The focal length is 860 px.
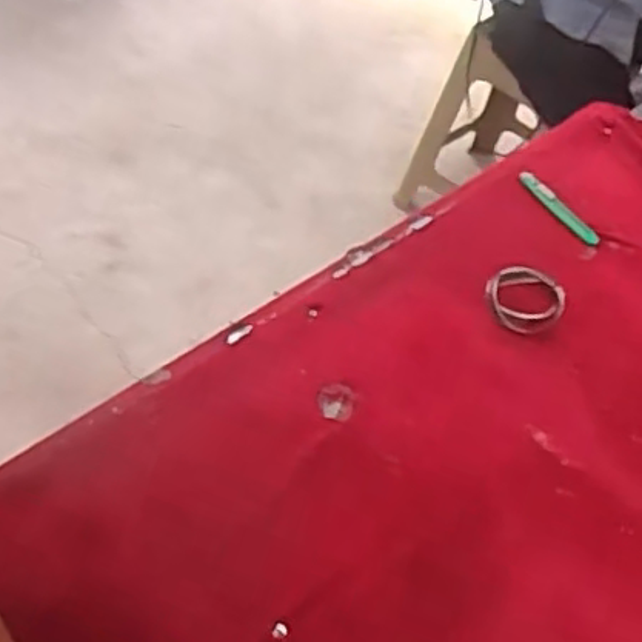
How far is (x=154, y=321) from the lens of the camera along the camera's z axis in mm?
1551

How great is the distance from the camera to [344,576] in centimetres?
67.6

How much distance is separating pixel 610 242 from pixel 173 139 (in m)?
1.222

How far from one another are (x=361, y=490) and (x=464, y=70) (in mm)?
1066

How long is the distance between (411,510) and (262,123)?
4.684 ft

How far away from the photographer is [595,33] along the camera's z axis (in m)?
1.389

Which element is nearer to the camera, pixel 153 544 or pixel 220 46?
pixel 153 544

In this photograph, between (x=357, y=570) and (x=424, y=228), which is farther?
(x=424, y=228)

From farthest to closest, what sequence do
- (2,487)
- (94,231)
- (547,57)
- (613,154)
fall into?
(94,231), (547,57), (613,154), (2,487)

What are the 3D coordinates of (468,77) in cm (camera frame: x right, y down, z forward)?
(26.6, -43.9, 156.8)

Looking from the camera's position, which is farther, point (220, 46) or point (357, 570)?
point (220, 46)

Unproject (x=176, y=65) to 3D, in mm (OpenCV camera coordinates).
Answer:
(-348, -615, 2054)

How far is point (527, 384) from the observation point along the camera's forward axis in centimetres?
80.0

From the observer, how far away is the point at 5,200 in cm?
171.3

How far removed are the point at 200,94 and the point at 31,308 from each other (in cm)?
73.2

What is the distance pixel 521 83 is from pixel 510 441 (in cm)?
92.3

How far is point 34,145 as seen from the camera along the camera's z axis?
1846mm

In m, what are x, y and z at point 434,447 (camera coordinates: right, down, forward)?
(0.098, 0.108, 0.753)

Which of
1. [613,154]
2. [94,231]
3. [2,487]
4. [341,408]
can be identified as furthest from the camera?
[94,231]

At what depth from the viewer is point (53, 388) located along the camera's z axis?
4.832 feet

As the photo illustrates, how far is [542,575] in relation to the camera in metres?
0.689

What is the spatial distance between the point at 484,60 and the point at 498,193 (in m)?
0.702

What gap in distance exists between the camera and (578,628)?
0.660 meters
